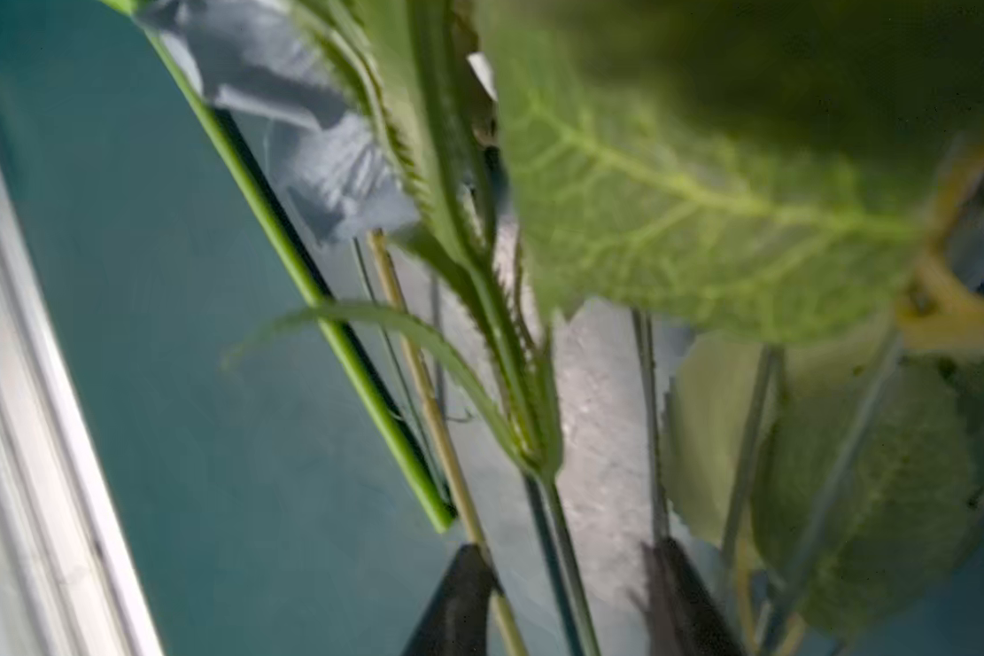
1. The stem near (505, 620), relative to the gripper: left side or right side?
left
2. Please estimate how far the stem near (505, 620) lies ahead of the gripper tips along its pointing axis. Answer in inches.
1.6
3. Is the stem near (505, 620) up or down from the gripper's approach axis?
down
